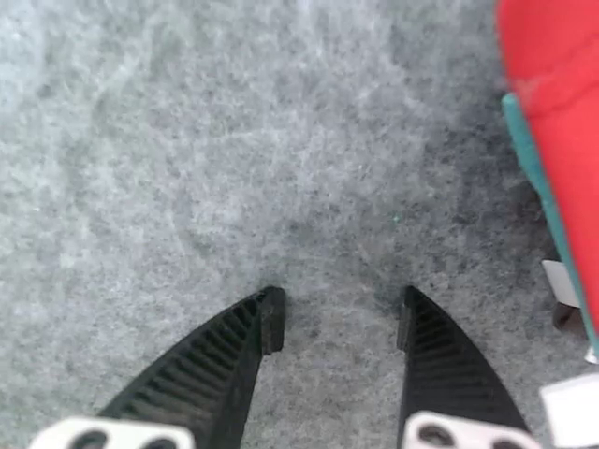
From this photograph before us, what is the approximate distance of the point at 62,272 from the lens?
15.9 cm

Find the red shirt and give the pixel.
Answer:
(552,112)

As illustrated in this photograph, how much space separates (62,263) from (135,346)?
43 mm

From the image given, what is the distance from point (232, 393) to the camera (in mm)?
93

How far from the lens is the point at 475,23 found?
0.13 metres

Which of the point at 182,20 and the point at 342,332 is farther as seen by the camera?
the point at 342,332

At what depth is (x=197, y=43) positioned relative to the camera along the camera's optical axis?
134 millimetres

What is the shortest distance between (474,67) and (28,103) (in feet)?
0.47

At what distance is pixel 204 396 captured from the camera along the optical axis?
0.286 ft

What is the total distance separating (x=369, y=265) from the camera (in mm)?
158

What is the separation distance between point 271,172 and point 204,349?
0.07 meters

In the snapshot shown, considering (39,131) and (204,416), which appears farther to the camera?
(39,131)

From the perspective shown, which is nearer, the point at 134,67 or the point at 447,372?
the point at 447,372

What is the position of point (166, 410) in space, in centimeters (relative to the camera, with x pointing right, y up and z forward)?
(-2.4, -3.5, 8.0)

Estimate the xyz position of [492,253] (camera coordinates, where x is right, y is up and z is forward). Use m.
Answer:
(0.073, -0.012, 0.157)

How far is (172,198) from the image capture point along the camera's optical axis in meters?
0.15

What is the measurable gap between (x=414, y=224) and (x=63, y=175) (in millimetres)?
124

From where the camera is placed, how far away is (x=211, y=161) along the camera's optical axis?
0.479 ft
